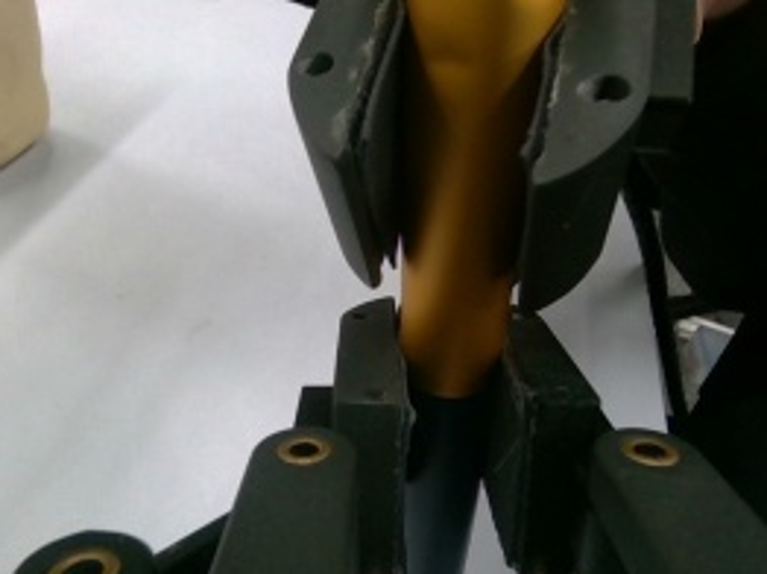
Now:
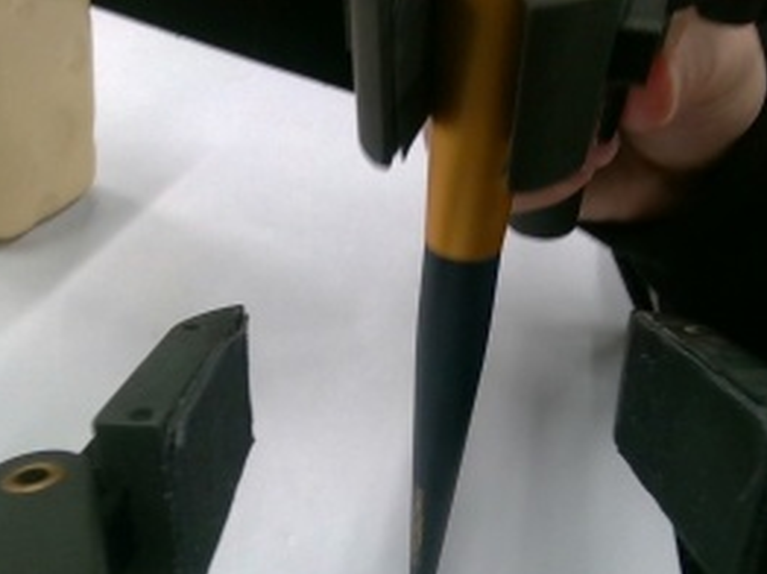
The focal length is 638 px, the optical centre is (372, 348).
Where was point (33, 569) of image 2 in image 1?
on the gripper
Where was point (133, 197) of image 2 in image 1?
[94, 141]
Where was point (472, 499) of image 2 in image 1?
hidden
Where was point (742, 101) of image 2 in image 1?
moved
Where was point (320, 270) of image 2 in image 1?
[302, 220]
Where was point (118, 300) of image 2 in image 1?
[80, 260]
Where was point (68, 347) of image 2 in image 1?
[25, 315]
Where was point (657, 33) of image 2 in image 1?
moved
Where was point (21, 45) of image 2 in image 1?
out of view
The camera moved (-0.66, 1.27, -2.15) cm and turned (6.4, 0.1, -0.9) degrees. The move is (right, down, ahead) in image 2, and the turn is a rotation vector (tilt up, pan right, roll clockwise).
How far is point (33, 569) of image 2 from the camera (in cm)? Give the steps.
Match in image 1: it moves with the camera, so can't triangulate
Depth by eye ≈ 5.6 cm
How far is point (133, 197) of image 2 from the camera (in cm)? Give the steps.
Match in image 1: (94, 141)
Lens distortion: small
Corrected for the turn = (94, 141) rotated by (-6.4, -0.1, 0.9) degrees = (104, 213)
Shift in x = 104 − 133 = -29 px
Pixels from centre = 104 − 372 = -268 px
Depth = (focal length × move right − pixels from centre × move ahead) ÷ shift = (638 × (-0.66) − (-268) × (-2.15)) ÷ (-29) = (-421.08 − 576.2) ÷ (-29) = -997.28 ÷ (-29) = 34.4 cm
